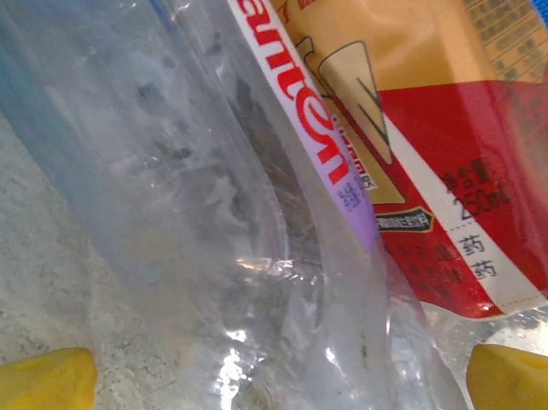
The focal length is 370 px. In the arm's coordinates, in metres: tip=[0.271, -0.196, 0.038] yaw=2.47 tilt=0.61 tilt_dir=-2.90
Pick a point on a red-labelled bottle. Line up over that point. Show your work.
Red-labelled bottle: at (439, 142)
Spot straight below the gripper: (246, 340)
Gap right in the image ~ 0.021 m
Gap up in the image ~ 0.051 m
Image right, in the arm's axes = (cos(yaw), sin(yaw)) = (cos(2.47), sin(2.47)) = (-0.783, 0.622)
Image up, in the arm's axes = (-sin(yaw), cos(yaw)) = (-0.622, -0.783)
Move = gap right * image right + gap up * image up = 0.021 * (-0.783, 0.622) + 0.051 * (-0.622, -0.783) = (-0.048, -0.027) m
Target = tip + move = (0.271, -0.196) + (-0.048, -0.027) = (0.223, -0.223) m
Distance to move = sqrt((-0.048)**2 + (-0.027)**2) = 0.055 m
Lined up to begin with (within 0.02 m)? 0.055 >= 0.02, so no
